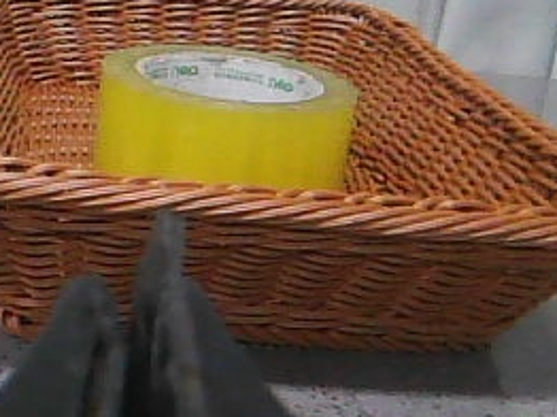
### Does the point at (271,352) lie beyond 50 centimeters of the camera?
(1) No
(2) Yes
1

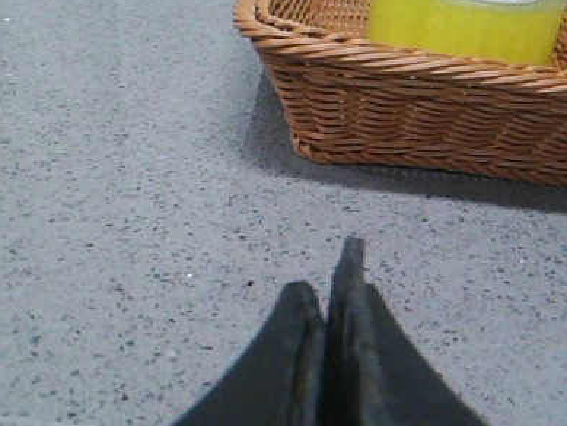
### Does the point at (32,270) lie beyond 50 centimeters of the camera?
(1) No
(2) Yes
1

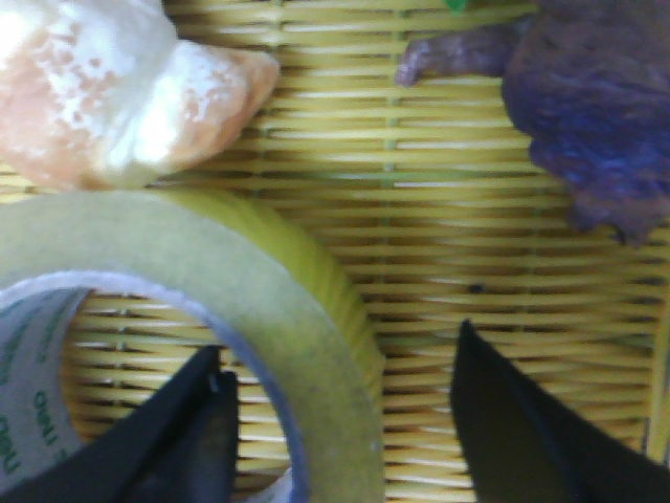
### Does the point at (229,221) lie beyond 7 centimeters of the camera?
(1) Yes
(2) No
1

